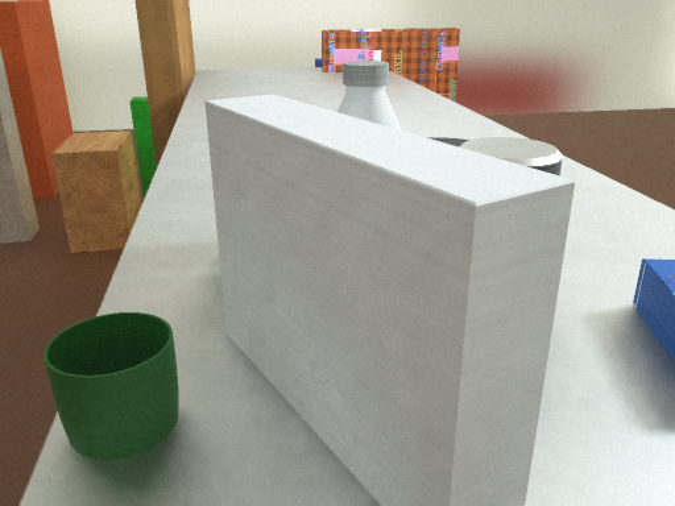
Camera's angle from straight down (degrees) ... 67
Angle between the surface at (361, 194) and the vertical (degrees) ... 0
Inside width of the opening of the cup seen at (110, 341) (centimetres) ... 5.9
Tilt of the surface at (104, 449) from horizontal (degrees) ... 83
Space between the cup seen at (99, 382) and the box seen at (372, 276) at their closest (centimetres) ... 5.2
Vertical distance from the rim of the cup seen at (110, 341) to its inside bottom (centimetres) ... 4.7
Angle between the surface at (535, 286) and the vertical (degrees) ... 0
